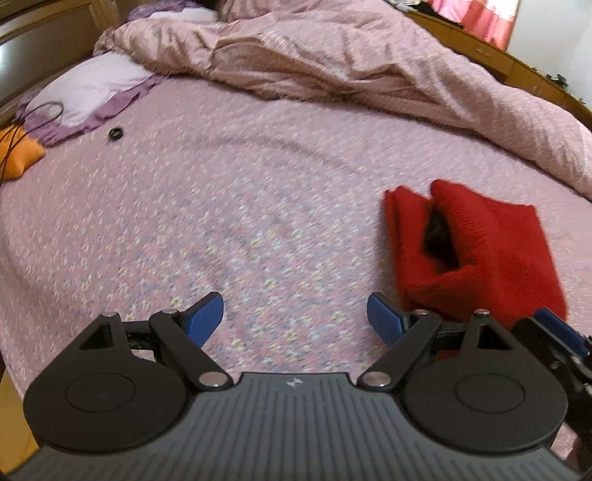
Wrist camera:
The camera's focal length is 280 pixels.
Query: Check whether the distance from the camera to the spot at column 115, row 204 exceeds 40 cm. Return a boolean.
Result: false
Query: Check whether the distance from the camera to the pink floral bedsheet at column 222, row 207 exceeds 20 cm. Return a boolean.
Result: true
Query: Check whether the distance from the camera to the spot at column 205, row 305 exceeds 5 cm. Return a boolean.
Result: true
Query: Check whether the distance from the camera to the spot at column 493, row 44 exceeds 400 cm. Return a boolean.
Result: false
Query: Check whether the distance from the camera to the spot at column 266, row 462 exceeds 2.2 cm. Return a boolean.
Result: true
